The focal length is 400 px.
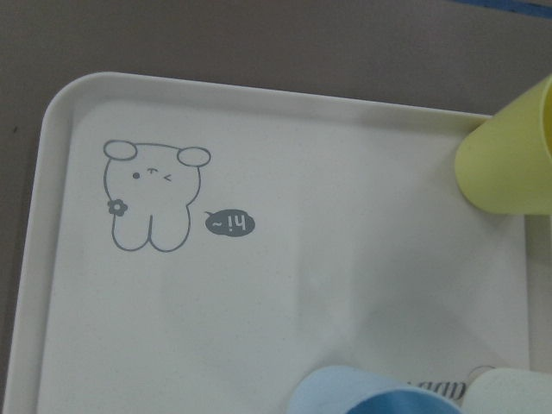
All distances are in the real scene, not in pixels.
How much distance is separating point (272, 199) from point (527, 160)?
133 mm

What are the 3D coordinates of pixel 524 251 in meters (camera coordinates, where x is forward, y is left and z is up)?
(0.260, -0.161, -0.027)

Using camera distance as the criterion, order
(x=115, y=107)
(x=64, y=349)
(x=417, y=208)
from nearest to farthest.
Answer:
(x=64, y=349) < (x=115, y=107) < (x=417, y=208)

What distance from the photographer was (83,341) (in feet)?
0.704

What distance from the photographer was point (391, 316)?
24.3cm

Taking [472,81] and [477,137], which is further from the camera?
[472,81]

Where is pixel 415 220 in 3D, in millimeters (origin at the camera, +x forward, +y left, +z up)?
(252, -87, -7)

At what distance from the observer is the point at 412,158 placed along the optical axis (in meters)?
0.258

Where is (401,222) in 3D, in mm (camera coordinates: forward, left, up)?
(251, -78, -8)

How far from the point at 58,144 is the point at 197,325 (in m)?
0.127

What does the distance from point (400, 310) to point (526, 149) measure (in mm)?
114

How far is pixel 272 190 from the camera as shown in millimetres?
241

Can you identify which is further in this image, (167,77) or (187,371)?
(167,77)

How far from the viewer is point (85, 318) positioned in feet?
0.710

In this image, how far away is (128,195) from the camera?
228 millimetres

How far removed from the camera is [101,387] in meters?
0.213

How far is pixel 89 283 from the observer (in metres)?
0.219

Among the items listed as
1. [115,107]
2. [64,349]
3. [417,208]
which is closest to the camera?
[64,349]

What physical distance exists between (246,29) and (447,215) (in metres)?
0.174

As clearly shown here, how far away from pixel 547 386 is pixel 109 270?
0.233 metres

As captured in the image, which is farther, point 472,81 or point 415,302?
point 472,81

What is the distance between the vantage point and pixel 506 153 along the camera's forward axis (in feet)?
0.667

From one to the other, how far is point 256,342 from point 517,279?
0.563 ft
